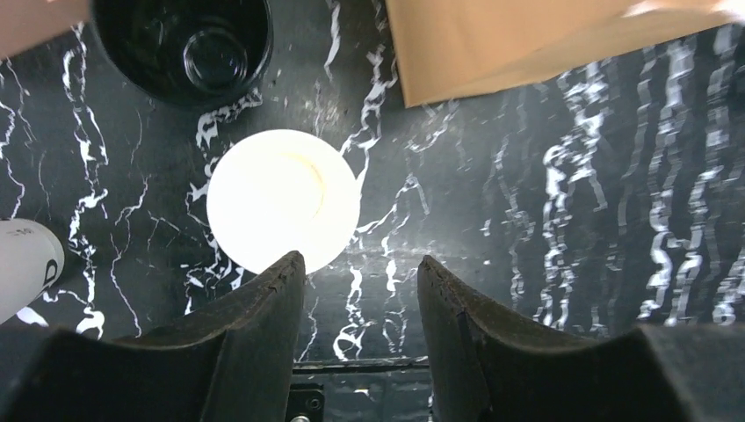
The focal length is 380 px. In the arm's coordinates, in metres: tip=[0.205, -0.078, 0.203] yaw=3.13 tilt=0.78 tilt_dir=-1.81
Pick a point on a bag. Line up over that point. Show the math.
Bag: at (477, 46)
Going straight down, the gripper lands at: (331, 226)
Offset right in the picture ~ 0.075 m
Offset up in the picture ~ 0.100 m
Picture right, in the arm's axes = (cos(yaw), sin(yaw)) = (cos(3.13), sin(3.13)) = (-1.000, 0.012)
Picture up, in the arm's axes = (-sin(yaw), cos(yaw)) = (-0.012, -1.000)
Move = offset right * picture right + offset up * picture up = 0.075 * (-1.000, 0.012) + 0.100 * (-0.012, -1.000) = (-0.076, -0.099) m
Goal = tip + move = (0.205, -0.078) + (-0.076, -0.099) = (0.129, -0.177) m
Distance to move = sqrt((-0.076)**2 + (-0.099)**2) = 0.125 m
Already lined up (within 0.02 m)? 0.125 >= 0.02, so no
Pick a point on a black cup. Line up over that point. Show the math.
Black cup: at (187, 47)
Going straight down, the gripper lands at: (331, 226)
Offset right in the picture ~ -0.094 m
Offset up in the picture ~ 0.124 m
Picture right, in the arm's axes = (cos(yaw), sin(yaw)) = (cos(3.13), sin(3.13)) = (-1.000, 0.012)
Picture up, in the arm's axes = (-sin(yaw), cos(yaw)) = (-0.012, -1.000)
Move = offset right * picture right + offset up * picture up = -0.094 * (-1.000, 0.012) + 0.124 * (-0.012, -1.000) = (0.093, -0.125) m
Goal = tip + move = (0.205, -0.078) + (0.093, -0.125) = (0.298, -0.203) m
Distance to move = sqrt(0.093**2 + (-0.125)**2) = 0.156 m
Already lined up (within 0.02 m)? 0.156 >= 0.02, so no
